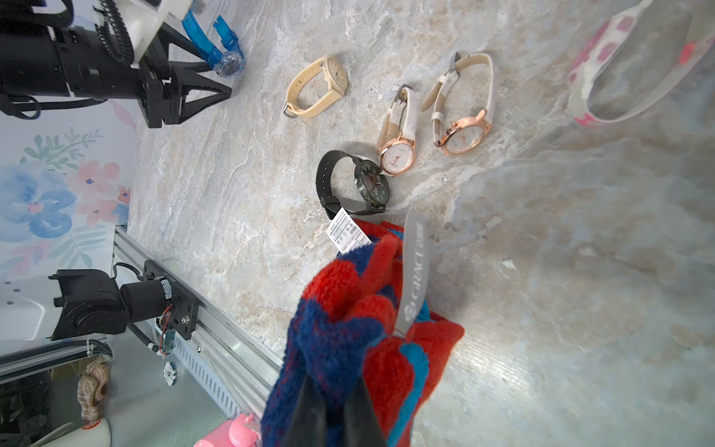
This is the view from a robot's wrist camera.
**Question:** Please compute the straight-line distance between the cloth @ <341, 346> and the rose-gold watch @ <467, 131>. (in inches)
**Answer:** 6.8 in

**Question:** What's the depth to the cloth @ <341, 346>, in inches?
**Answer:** 2.9 in

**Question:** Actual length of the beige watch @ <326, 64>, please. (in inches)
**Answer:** 3.2 in

